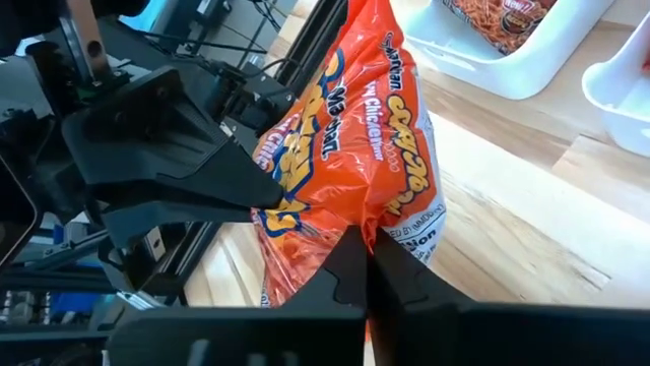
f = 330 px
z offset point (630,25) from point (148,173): 12.4 centimetres.
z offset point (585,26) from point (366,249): 18.3 centimetres.
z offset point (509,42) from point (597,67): 8.7 centimetres.
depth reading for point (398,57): 11.8 centimetres.
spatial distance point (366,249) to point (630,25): 33.0 centimetres.
